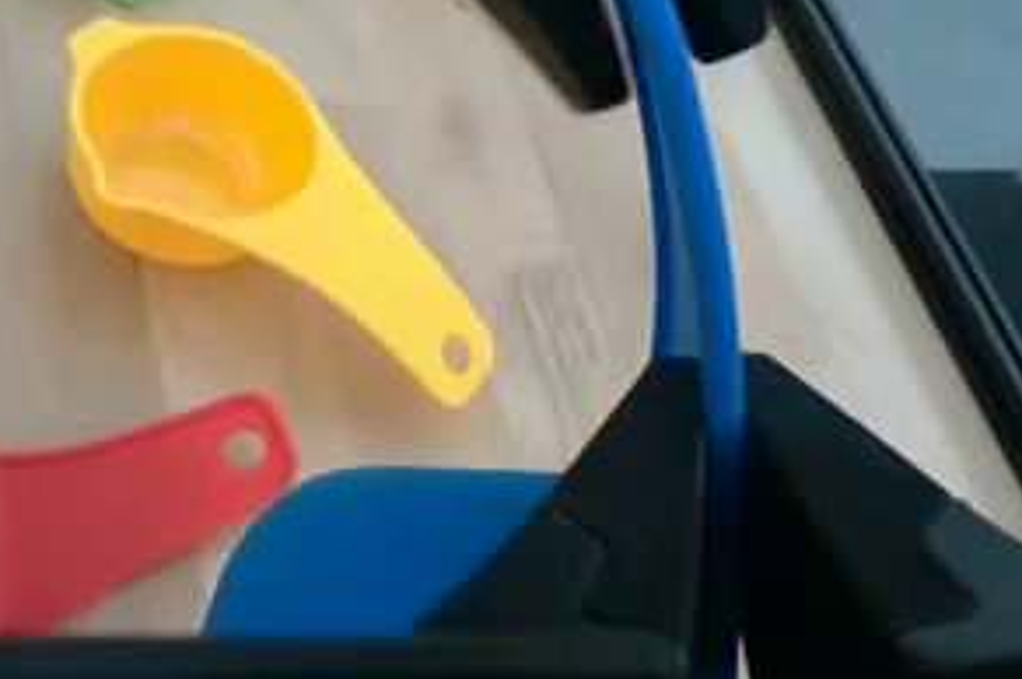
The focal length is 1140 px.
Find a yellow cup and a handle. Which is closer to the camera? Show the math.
Yellow cup: at (218, 180), depth ~ 31.1 cm
Handle: at (117, 502), depth ~ 25.7 cm
Comparison: 25.7 < 31.1
Closer: handle
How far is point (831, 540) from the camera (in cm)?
6.9
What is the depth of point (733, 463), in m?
0.087
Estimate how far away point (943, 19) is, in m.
2.439
